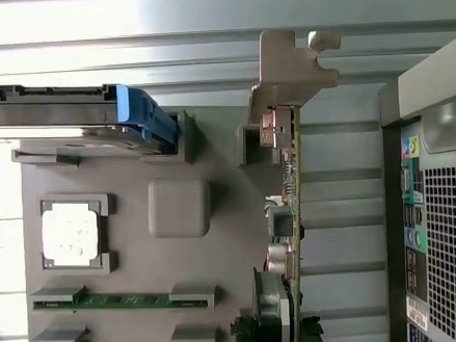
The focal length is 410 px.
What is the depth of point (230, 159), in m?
0.338
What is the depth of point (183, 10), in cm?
33.4
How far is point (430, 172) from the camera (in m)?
0.281
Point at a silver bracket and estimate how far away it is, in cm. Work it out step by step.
Location: (291, 63)
Opposite edges: (258, 76), (338, 78)
Size in the image = √((338 - 258)² + (78 - 76)²) = 80 px
Real size ≈ 2.6 cm
Distance = focal length · real size / size in the image = 410 · 2.6 / 80 = 13.3 cm
